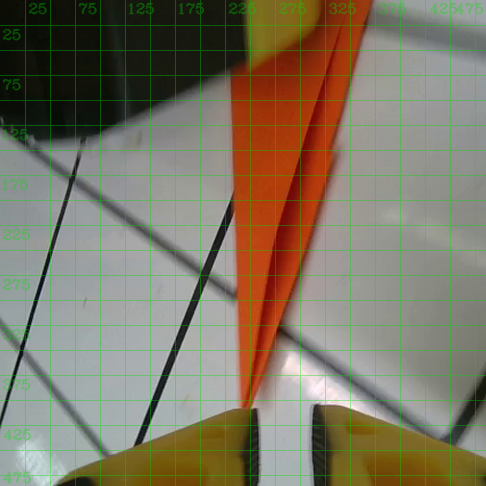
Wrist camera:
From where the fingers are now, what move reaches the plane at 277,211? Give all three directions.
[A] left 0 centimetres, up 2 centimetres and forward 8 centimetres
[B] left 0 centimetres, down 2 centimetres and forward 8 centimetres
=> [A]
